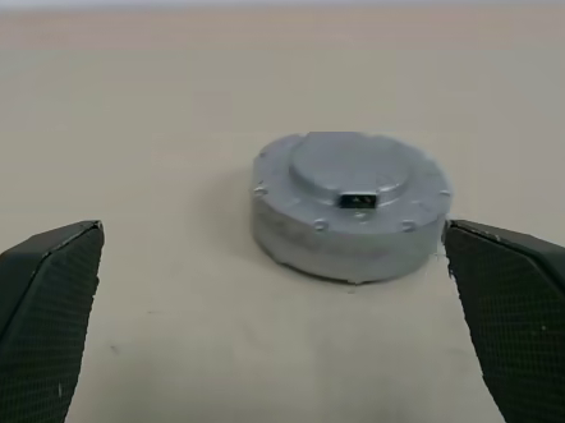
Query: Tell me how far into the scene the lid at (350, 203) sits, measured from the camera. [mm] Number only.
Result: 183
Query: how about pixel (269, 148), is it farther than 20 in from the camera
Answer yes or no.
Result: no
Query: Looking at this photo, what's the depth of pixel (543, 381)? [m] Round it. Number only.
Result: 0.08
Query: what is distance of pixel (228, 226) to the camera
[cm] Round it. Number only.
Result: 22
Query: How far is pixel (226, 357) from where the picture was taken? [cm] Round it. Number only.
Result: 15
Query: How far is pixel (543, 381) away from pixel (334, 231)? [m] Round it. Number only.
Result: 0.10
